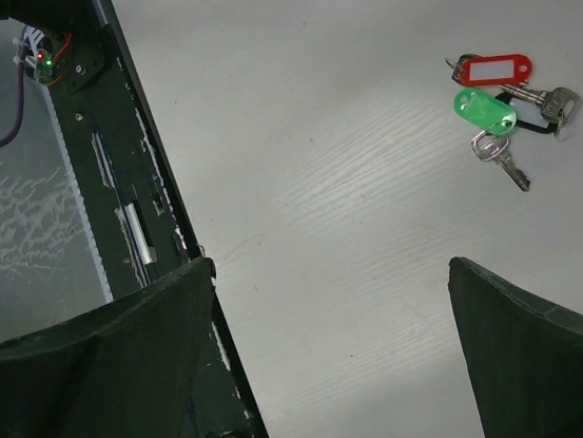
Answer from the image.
> How much distance separates the camera from the red-tagged key at 510,69 in cm?
29.1
> Would a 1 cm slot accommodate the green tag widthwise?
no
> What's the overall length of the green tag in cm?
4.7
> Depth of the green tag from the viewer in cm?
29.7
